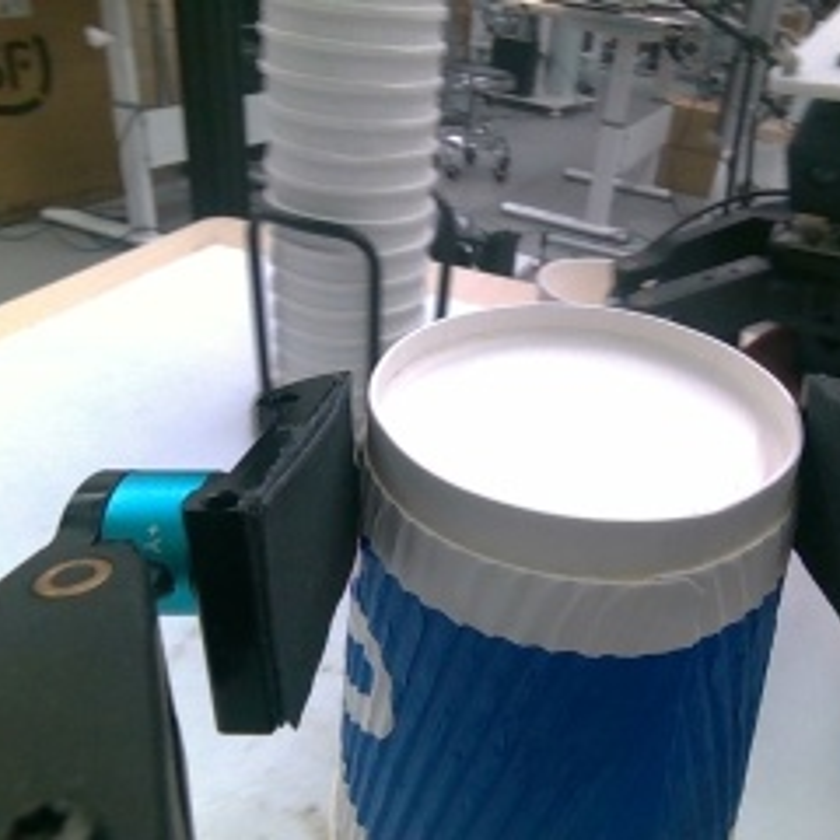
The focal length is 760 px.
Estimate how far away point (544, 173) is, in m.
3.513
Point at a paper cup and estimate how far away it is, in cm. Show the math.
Pixel: (582, 449)
Edges: (360, 562), (775, 598)
Size in the image = sqrt((775 - 360)^2 + (598 - 562)^2) = 417 px
Actual size ≈ 5.0 cm
Depth = focal length * actual size / size in the image = 760 * 5.0 / 417 = 9.1 cm
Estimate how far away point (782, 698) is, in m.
0.301
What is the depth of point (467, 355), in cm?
11.2
